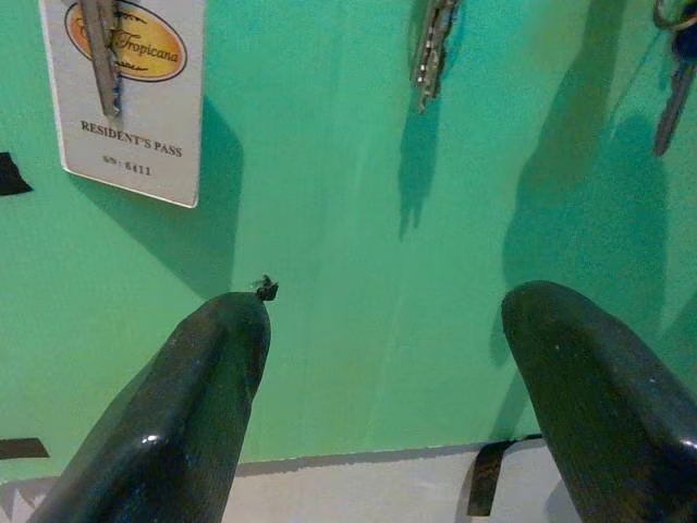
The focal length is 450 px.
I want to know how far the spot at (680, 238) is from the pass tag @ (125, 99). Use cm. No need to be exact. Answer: 27
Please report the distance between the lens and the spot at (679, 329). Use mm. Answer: 282
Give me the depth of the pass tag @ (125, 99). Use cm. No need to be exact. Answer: 13
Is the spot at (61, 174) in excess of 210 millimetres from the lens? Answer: No.
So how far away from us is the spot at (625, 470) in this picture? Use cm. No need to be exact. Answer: 6
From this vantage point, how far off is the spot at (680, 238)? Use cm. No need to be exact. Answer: 24
